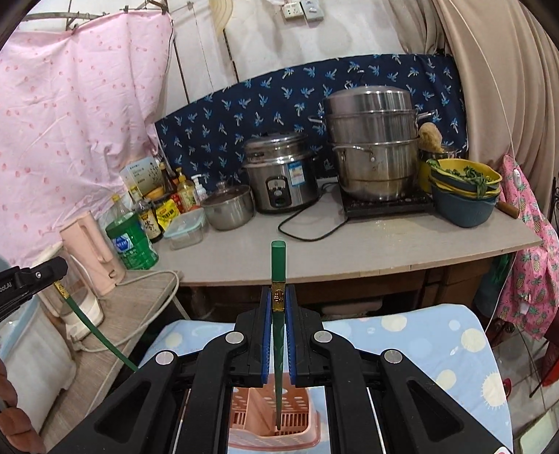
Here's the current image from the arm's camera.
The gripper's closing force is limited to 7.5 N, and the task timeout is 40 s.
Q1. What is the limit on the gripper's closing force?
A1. 7.5 N

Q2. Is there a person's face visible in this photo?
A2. No, there is not.

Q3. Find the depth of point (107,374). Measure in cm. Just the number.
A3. 26.7

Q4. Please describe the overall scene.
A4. The photo shows a kitchen area with a curved counter holding metal pots, a cooker, bottles and bowls in front of a dark blue patterned backing. Pink fabric hangs on the left, and a light blue covering with pale dots lies on the surface below the counter. Black gripper parts extend into the view, with a green stick-like object near a light-coloured basket in the centre.

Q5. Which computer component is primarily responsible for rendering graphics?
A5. The graphics processing unit (GPU).

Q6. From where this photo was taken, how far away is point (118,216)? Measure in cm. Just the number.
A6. 77.5

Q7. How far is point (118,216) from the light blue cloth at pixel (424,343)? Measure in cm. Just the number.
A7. 106.7

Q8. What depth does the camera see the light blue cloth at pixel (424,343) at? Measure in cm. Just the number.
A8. 28.2

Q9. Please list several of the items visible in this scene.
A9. Stacked metal pots, a cooker, bottles, bowls, a basket, and cloths.

